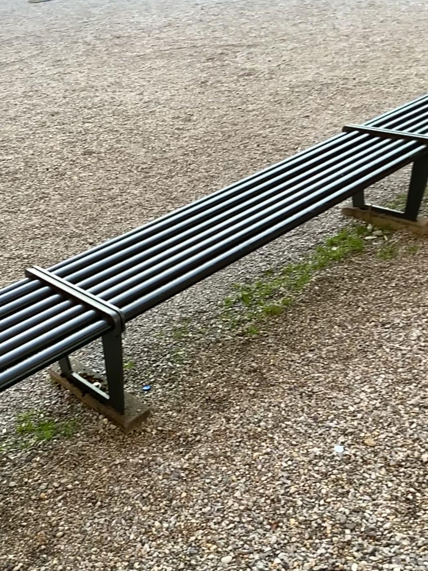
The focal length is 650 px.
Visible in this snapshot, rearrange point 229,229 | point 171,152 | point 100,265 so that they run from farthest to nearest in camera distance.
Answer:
point 171,152, point 229,229, point 100,265

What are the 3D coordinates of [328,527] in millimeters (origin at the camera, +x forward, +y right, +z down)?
(1850, 326, 691)

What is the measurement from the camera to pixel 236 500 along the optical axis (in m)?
1.97

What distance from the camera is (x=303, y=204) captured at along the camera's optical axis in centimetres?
277

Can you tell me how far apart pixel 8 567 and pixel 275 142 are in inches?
150

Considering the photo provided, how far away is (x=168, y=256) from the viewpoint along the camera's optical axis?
7.88 ft

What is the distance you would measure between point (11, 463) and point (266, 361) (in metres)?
1.04

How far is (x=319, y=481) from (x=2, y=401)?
1252 mm

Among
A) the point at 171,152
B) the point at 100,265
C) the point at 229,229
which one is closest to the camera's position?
the point at 100,265

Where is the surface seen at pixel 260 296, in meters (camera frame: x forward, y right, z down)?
(3.00, 0.21, 0.05)

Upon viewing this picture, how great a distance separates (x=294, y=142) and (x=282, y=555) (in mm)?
3674

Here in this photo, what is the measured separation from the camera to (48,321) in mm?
2088

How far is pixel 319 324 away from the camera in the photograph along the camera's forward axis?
9.18 feet

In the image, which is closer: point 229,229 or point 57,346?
point 57,346

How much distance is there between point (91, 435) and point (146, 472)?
29cm

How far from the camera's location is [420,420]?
2.23 m

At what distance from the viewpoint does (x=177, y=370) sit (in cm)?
258

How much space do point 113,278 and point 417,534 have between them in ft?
4.14

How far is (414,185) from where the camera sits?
3.41 m

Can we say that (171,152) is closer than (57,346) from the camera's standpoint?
No

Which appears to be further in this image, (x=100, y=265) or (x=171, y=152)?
(x=171, y=152)

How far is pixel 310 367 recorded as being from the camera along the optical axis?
254 cm

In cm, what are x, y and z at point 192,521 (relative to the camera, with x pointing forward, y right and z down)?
(191, -6, 70)
